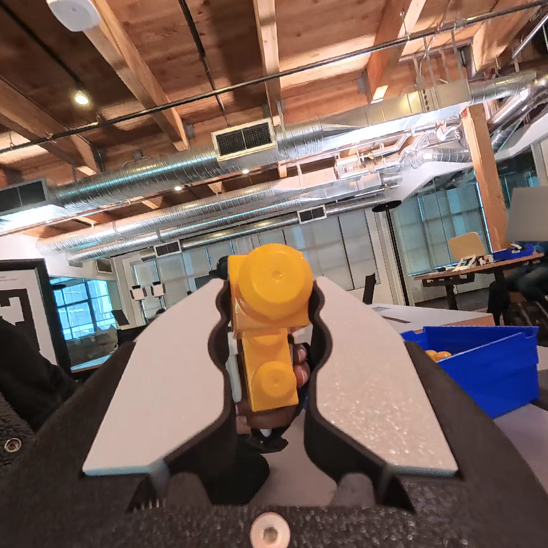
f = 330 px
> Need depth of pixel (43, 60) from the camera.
295.4 cm.
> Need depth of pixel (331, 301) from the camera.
11.1 cm.
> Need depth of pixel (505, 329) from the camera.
49.6 cm.
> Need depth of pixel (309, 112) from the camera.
442.2 cm.
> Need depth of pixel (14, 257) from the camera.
492.0 cm.
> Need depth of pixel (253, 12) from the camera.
300.7 cm.
